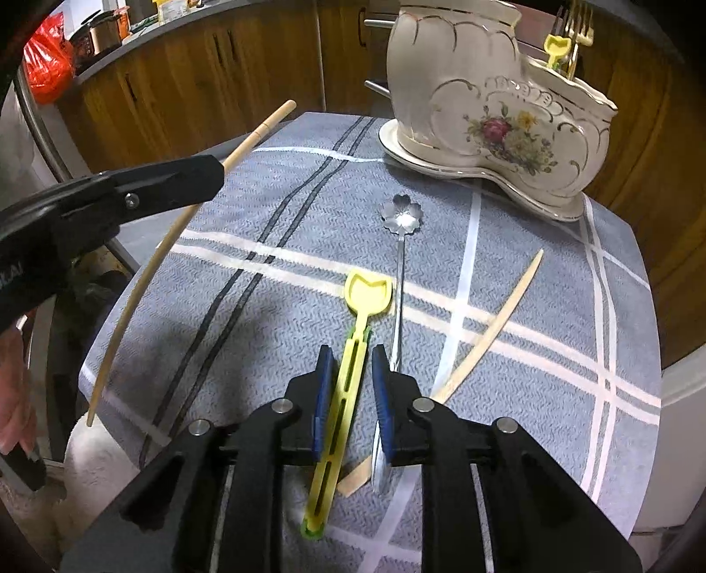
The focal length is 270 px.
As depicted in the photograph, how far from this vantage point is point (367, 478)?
97 mm

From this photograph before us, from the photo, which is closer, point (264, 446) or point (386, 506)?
point (264, 446)

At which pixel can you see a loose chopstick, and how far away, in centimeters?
[499,326], 13.1 centimeters

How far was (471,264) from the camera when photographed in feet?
0.51

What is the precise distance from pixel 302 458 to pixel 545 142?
19.9 centimetres

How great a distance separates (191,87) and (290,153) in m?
1.08

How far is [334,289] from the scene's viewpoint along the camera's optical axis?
14.8 centimetres

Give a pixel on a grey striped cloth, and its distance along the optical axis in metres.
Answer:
(574, 353), 0.120 metres

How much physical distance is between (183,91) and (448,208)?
1.22 meters

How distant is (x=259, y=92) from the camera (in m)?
0.92

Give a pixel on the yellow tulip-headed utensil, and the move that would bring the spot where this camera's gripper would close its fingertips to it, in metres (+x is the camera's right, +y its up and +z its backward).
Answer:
[369, 293], offset (0.009, 0.034, -0.015)

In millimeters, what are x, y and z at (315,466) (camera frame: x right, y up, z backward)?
(-15, -78, -100)

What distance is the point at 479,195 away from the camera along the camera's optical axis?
0.619 ft

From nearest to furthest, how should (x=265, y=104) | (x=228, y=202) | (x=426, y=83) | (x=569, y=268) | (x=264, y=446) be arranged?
(x=264, y=446)
(x=426, y=83)
(x=569, y=268)
(x=228, y=202)
(x=265, y=104)

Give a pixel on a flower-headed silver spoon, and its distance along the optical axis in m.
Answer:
[402,214], 0.171 m

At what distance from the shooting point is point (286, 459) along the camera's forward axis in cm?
6.4

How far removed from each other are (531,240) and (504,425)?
0.508 feet

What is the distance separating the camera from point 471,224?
0.17 meters

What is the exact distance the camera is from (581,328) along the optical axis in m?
0.13

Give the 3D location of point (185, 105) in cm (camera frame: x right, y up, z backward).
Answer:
(-70.4, 78.8, -79.8)

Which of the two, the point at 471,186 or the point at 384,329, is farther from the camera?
the point at 471,186
